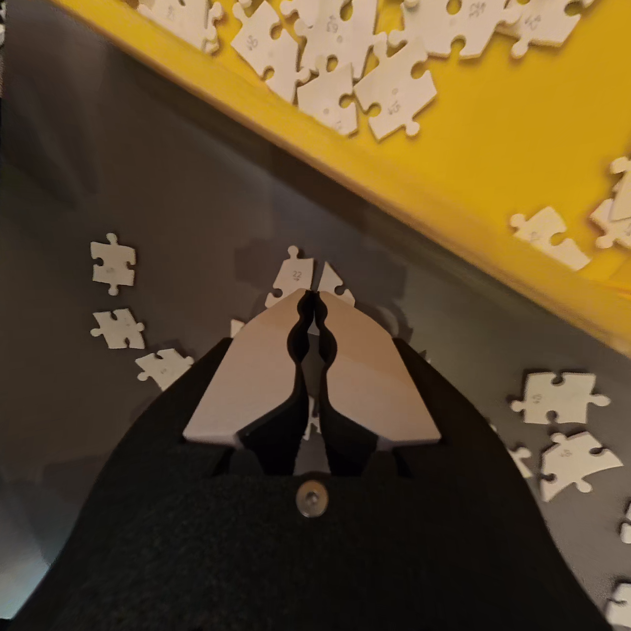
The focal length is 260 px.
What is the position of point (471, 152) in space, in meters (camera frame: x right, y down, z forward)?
(0.069, -0.072, 0.117)

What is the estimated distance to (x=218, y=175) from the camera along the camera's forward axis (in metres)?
0.144

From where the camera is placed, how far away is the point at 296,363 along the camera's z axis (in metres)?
0.085

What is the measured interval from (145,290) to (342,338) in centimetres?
14.1

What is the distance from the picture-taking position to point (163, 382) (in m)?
0.177

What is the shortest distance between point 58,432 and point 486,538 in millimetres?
292

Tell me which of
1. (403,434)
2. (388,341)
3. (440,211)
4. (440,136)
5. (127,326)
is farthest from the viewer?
(127,326)

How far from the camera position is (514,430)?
5.61 inches

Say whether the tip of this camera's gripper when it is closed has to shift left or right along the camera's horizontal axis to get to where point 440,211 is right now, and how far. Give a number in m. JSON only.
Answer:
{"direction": "right", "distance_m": 0.018}

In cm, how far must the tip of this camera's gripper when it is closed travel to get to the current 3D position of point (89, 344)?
16.6

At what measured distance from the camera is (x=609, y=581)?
0.491ft

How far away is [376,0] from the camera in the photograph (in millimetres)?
108

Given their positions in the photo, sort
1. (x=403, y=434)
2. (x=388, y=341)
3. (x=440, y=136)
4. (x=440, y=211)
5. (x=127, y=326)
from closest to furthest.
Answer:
(x=440, y=211), (x=403, y=434), (x=388, y=341), (x=440, y=136), (x=127, y=326)

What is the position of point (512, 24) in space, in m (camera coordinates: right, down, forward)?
(0.074, -0.109, 0.100)

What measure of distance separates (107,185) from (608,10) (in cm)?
24.2

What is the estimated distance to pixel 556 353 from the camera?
0.131 metres

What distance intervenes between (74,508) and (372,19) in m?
0.388

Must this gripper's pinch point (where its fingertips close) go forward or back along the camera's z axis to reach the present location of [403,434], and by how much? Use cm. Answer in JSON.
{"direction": "back", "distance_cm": 7.9}

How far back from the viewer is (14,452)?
0.743 feet

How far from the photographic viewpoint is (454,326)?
137mm

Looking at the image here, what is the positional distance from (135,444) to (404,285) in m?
0.125

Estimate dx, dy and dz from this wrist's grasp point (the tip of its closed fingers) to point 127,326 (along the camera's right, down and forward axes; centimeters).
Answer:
(-12.3, 1.7, 3.1)

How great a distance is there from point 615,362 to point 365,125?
16.3cm

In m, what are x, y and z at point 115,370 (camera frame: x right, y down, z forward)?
(-0.140, 0.039, 0.186)

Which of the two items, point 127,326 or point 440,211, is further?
point 127,326

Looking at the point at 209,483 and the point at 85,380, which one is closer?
the point at 209,483

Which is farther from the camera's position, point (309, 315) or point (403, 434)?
point (309, 315)
